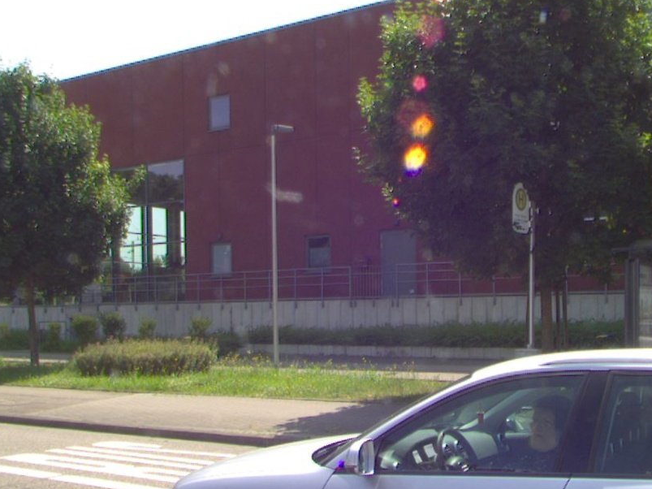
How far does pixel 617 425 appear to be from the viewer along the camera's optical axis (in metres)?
2.86

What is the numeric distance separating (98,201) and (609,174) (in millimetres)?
14494

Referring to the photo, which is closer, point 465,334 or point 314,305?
point 465,334

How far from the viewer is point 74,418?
1315 centimetres

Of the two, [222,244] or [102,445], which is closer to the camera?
[102,445]

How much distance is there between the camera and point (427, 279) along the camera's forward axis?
2790 centimetres

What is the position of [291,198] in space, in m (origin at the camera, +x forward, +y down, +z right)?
(31.35, -1.67, -1.31)

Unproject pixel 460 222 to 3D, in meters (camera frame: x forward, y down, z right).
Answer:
(13.22, -0.35, 2.24)

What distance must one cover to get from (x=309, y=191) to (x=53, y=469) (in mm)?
22668

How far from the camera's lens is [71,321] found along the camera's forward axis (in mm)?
35770

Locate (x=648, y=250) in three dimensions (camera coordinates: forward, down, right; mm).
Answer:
(11787, 86, 4837)

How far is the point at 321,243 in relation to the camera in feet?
119

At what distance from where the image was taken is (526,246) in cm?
1272

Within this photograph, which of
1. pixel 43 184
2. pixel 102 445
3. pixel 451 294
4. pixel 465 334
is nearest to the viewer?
pixel 102 445

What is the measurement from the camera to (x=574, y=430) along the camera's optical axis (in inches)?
123

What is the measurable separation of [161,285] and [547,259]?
2714 centimetres

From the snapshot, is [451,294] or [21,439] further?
[451,294]

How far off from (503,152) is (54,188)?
45.8ft

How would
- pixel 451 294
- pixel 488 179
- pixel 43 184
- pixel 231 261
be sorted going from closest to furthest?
pixel 488 179 → pixel 43 184 → pixel 451 294 → pixel 231 261

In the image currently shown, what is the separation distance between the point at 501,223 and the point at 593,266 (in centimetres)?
299

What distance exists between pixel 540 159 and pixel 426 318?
14.2 metres

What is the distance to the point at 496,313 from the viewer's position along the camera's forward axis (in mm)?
24530

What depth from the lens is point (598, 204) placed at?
1470cm
